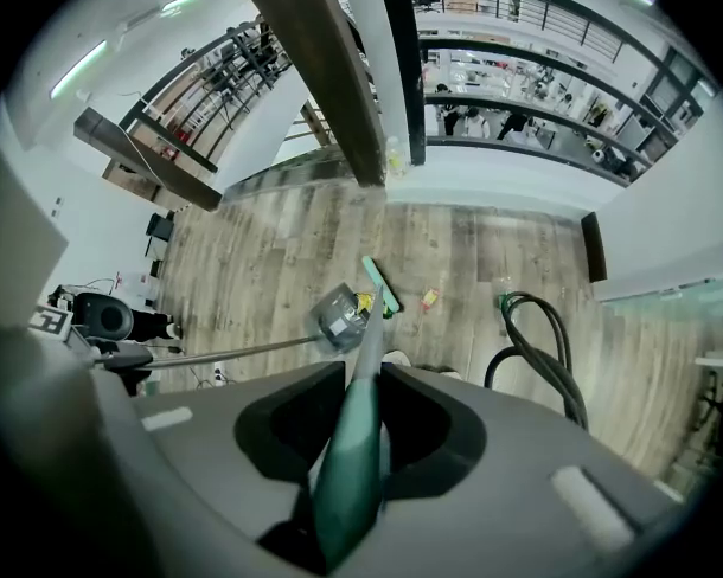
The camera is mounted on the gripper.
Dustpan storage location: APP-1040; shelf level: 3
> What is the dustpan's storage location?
The dustpan's storage location is APP-1040.
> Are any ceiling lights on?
Yes, a long light is glowing at the upper left.
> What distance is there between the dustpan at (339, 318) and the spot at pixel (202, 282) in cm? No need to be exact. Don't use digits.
one hundred twenty-three centimetres
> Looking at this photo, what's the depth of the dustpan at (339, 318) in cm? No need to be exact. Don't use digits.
seventy-nine centimetres
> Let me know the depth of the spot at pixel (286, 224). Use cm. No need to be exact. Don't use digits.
ninety-six centimetres
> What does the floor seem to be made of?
Wood or wood-look planks
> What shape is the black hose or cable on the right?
It is curved into a long, looped bend.
